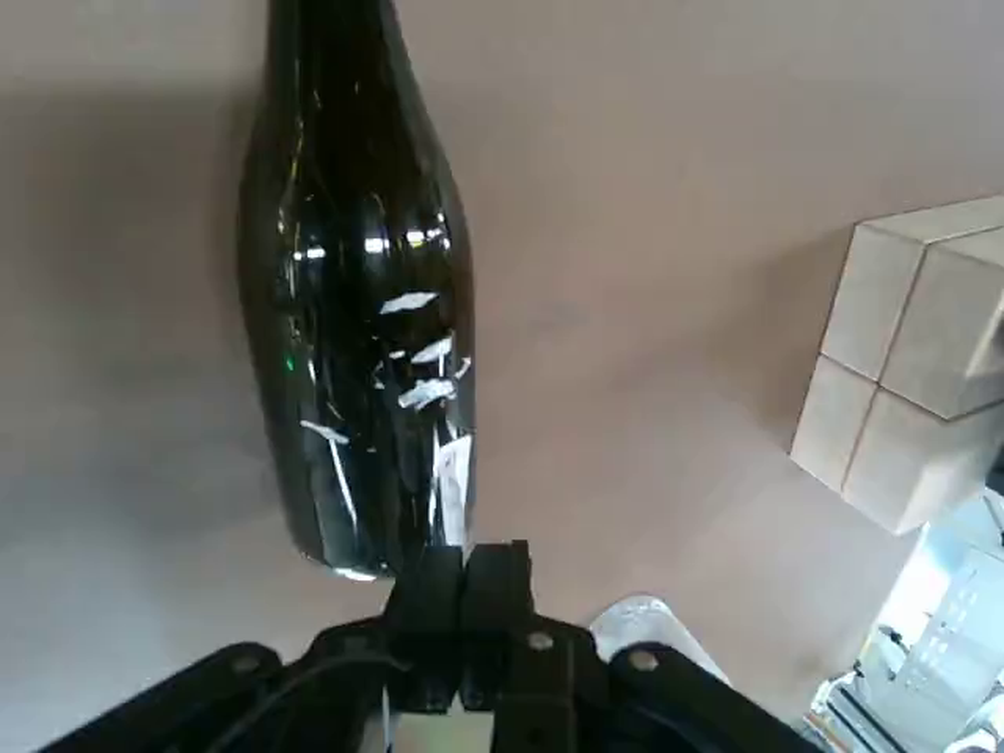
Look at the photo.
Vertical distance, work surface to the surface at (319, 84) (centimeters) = 5.4
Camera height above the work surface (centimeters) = 25.7
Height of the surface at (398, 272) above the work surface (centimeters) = 7.7
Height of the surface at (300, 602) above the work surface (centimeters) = 0.0
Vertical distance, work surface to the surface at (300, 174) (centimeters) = 5.8
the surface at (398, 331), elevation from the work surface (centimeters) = 8.1
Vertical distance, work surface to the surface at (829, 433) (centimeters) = 2.6
